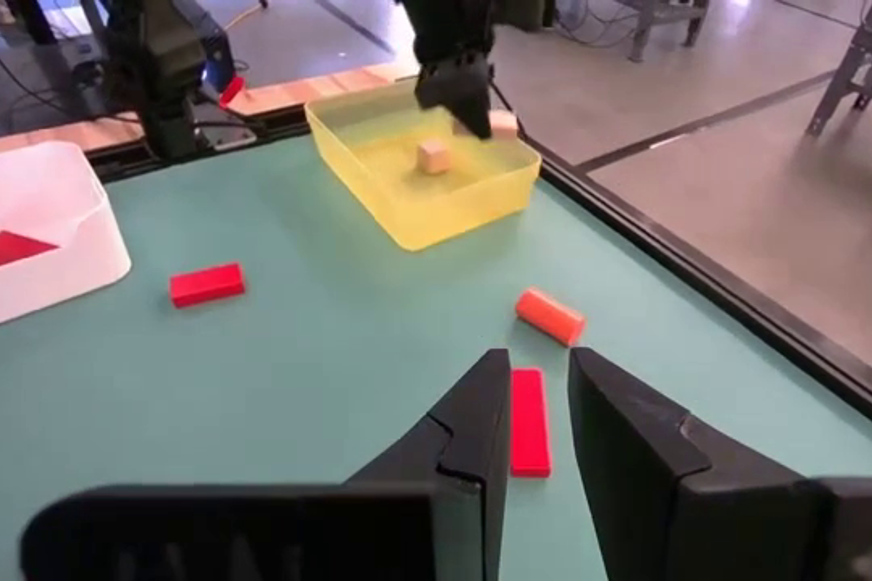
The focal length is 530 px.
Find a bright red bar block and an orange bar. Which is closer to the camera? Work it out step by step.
Bright red bar block: at (530, 438), depth ~ 40.1 cm
Orange bar: at (545, 313), depth ~ 48.5 cm
Compare the depths: 40.1 < 48.5
Answer: bright red bar block
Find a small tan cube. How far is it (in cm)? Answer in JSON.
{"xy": [433, 154], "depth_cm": 64.9}
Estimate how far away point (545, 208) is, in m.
0.64
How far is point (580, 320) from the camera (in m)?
0.47
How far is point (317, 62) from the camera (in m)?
2.95
